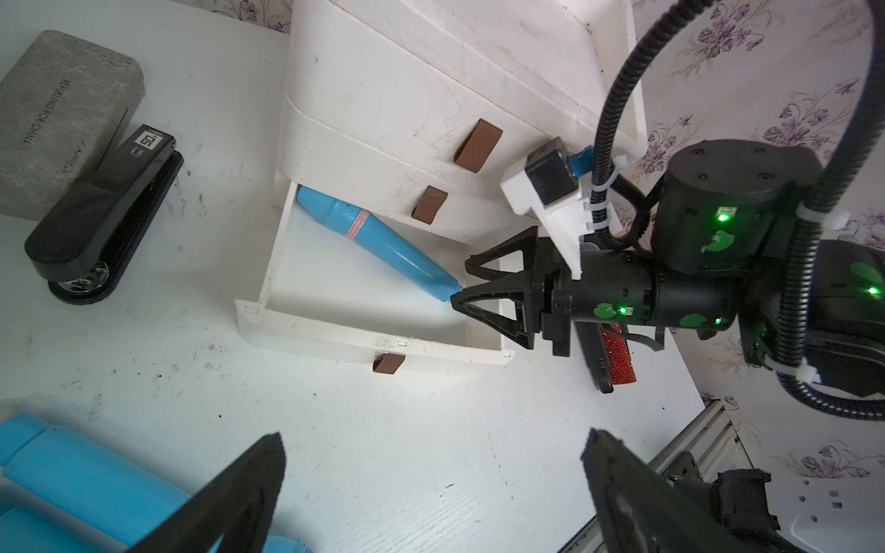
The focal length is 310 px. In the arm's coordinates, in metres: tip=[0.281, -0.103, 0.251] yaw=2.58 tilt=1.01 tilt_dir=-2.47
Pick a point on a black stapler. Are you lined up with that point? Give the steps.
Black stapler: at (81, 244)
Where the gripper would land, going straight down: (316, 441)
Error right in the picture ≈ -0.182 m
Error up in the picture ≈ 0.115 m
Picture right, in the arm's axes = (cos(yaw), sin(yaw)) = (cos(2.58), sin(2.58)) = (-0.846, 0.533)
Picture up, in the arm's axes = (-sin(yaw), cos(yaw)) = (-0.533, -0.846)
Move = error right × picture right + error up × picture up = -0.182 × (-0.846, 0.533) + 0.115 × (-0.533, -0.846) = (0.093, -0.194) m
Goal = tip + move = (0.281, -0.103) + (0.093, -0.194) = (0.374, -0.297) m
Distance to move = √(0.093² + (-0.194)²) = 0.215 m
Lined up (within 0.02 m)? 0.215 ≥ 0.02, so no
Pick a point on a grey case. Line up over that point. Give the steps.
Grey case: at (72, 89)
Where the gripper would land, going straight down: (316, 441)
Error right in the picture ≈ -0.243 m
Error up in the picture ≈ 0.250 m
Picture right, in the arm's axes = (cos(yaw), sin(yaw)) = (cos(2.58), sin(2.58)) = (-0.846, 0.533)
Picture up, in the arm's axes = (-sin(yaw), cos(yaw)) = (-0.533, -0.846)
Move = error right × picture right + error up × picture up = -0.243 × (-0.846, 0.533) + 0.250 × (-0.533, -0.846) = (0.072, -0.341) m
Goal = tip + move = (0.281, -0.103) + (0.072, -0.341) = (0.353, -0.444) m
Distance to move = √(0.072² + (-0.341)²) = 0.349 m
Lined up before moving (within 0.02 m)? 0.349 ≥ 0.02, so no
